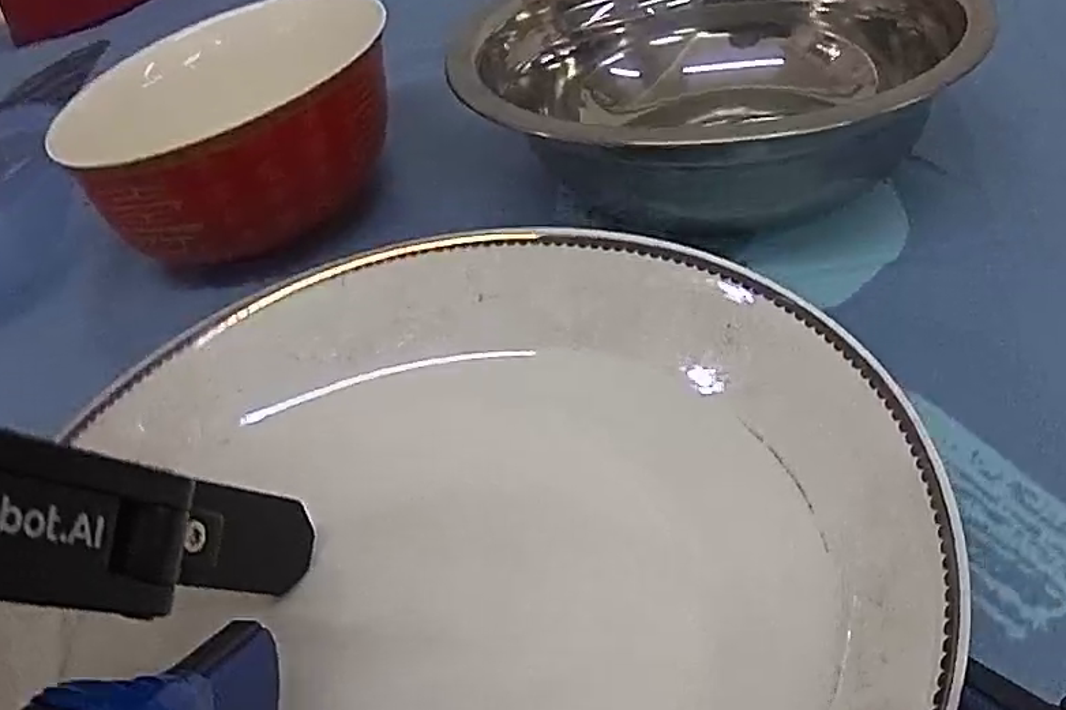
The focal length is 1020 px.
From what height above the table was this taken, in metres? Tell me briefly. The lens's height over the table is 0.149 m.
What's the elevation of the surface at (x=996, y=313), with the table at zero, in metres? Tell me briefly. Measured up from the table, the surface at (x=996, y=313) is at 0.000 m.
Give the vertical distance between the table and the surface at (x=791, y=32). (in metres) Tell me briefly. Measured up from the table, the surface at (x=791, y=32) is at 0.029 m.
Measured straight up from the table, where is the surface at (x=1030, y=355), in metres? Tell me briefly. Measured up from the table, the surface at (x=1030, y=355) is at 0.000 m.
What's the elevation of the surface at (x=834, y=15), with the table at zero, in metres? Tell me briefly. The surface at (x=834, y=15) is 0.034 m above the table.
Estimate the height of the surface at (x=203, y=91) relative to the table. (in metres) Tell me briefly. Measured up from the table, the surface at (x=203, y=91) is at 0.037 m.
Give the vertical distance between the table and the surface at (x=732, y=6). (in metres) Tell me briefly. Relative to the table, the height of the surface at (x=732, y=6) is 0.035 m.
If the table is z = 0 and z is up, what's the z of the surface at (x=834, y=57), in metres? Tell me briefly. Measured up from the table, the surface at (x=834, y=57) is at 0.025 m.
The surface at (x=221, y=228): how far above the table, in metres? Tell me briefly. Relative to the table, the height of the surface at (x=221, y=228) is 0.026 m.
